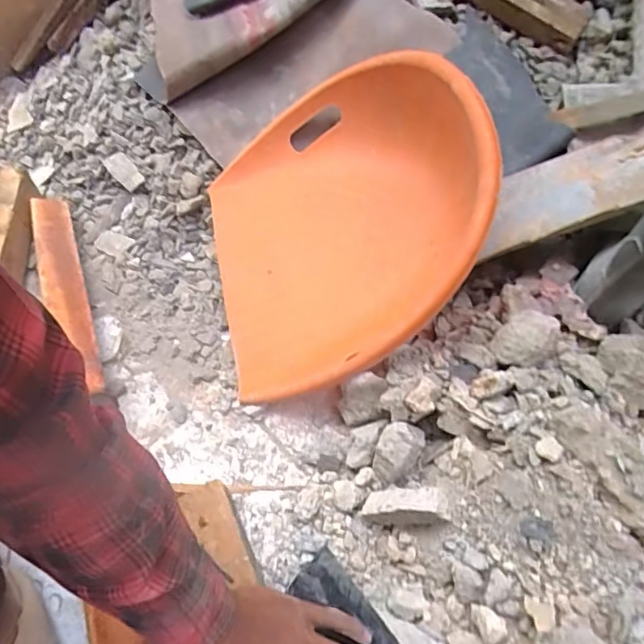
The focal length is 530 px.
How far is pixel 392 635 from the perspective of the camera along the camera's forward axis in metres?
0.448

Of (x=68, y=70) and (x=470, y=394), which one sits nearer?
(x=470, y=394)

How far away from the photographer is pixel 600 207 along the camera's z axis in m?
0.615

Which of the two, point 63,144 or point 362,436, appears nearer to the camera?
point 362,436

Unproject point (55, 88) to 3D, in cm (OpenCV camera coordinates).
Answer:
(-53.6, -47.0, 105.9)

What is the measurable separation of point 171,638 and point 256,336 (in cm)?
37.7

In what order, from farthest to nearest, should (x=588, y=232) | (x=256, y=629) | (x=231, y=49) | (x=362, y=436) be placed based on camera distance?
1. (x=231, y=49)
2. (x=588, y=232)
3. (x=362, y=436)
4. (x=256, y=629)

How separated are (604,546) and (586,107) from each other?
630 mm

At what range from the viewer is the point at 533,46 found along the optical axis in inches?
32.80

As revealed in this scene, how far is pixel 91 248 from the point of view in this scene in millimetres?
848

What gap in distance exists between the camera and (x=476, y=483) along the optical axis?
49.5 centimetres

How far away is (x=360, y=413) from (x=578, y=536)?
0.799 ft

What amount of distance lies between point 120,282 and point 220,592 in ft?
1.702

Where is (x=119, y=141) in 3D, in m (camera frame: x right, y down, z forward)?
(-0.352, -0.314, 0.914)

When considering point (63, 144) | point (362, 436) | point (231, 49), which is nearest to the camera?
point (362, 436)

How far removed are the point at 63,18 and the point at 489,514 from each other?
1265 mm

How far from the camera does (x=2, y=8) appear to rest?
1124 millimetres

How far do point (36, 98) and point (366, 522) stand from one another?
41.53 inches

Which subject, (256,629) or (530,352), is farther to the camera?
(530,352)

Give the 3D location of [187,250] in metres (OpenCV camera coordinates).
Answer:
(-0.213, -0.113, 0.832)

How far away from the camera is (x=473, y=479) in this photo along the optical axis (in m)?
0.499

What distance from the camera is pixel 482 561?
18.58 inches

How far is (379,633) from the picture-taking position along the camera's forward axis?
1.492 ft
